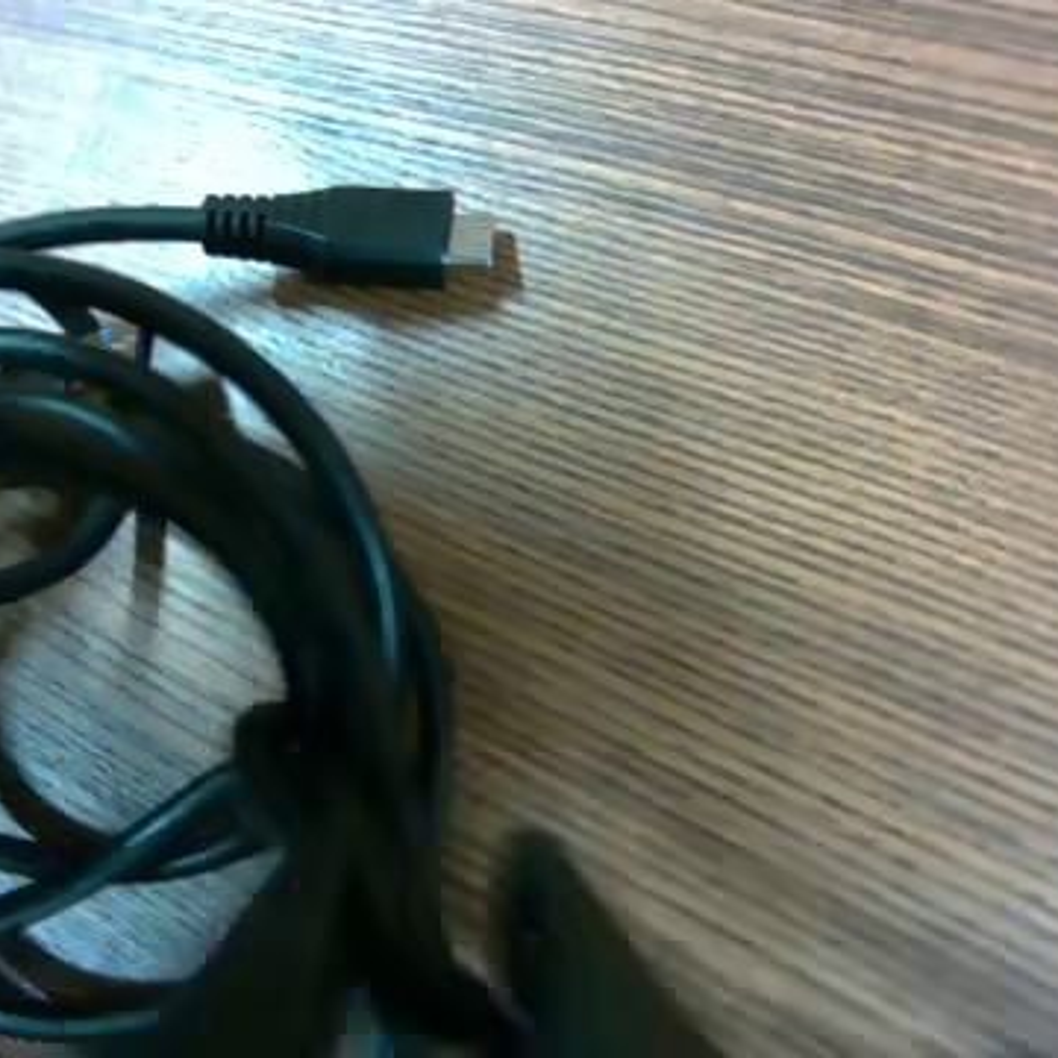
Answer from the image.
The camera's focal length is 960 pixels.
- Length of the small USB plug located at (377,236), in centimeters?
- 4.5 cm
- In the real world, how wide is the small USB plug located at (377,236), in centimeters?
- 1.4 cm
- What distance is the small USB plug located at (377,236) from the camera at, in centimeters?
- 14.3 cm
